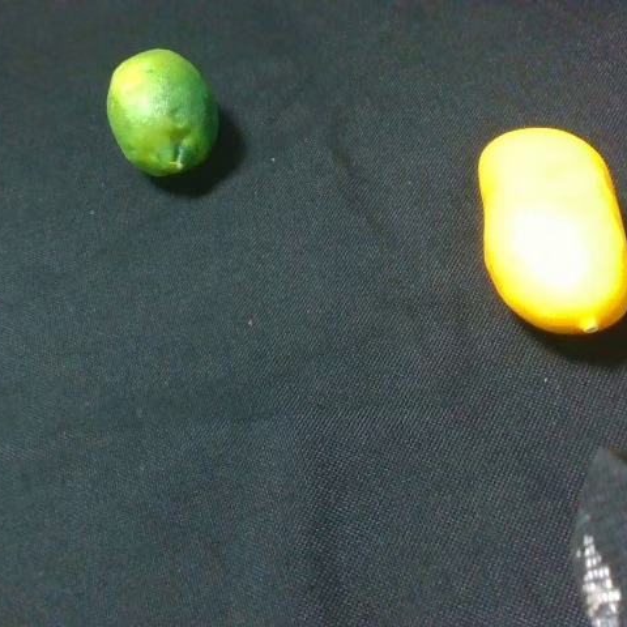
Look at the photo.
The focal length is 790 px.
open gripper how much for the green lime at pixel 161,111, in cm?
about 4.9 cm
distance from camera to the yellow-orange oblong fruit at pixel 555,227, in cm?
about 28.0 cm
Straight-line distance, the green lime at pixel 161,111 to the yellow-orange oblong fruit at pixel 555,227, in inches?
about 6.7 in
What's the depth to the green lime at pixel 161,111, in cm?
about 34.9 cm
